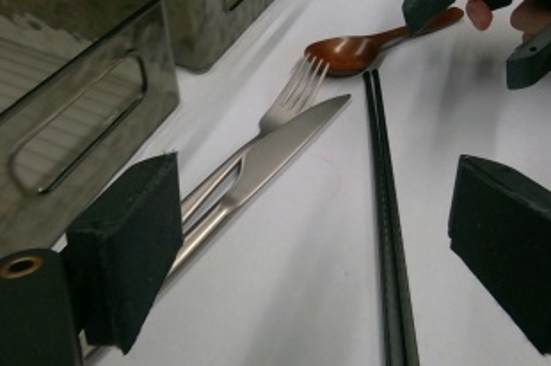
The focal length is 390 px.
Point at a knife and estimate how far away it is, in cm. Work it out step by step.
Position in the image: (272, 150)
Edge pixels: (240, 168), (260, 188)
Size in the image = √((260 - 240)² + (188 - 168)²) = 28 px
Physical size ≈ 1.6 cm
Distance from the camera = focal length × physical size / size in the image = 390 × 1.6 / 28 = 22.3 cm
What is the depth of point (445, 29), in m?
0.34
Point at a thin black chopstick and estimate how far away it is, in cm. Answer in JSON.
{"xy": [397, 313], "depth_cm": 17.4}
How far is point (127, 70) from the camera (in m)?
0.20
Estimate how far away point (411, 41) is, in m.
0.32
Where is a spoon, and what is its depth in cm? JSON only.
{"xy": [349, 52], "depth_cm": 28.5}
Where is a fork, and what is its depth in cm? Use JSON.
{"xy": [297, 96], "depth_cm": 26.2}
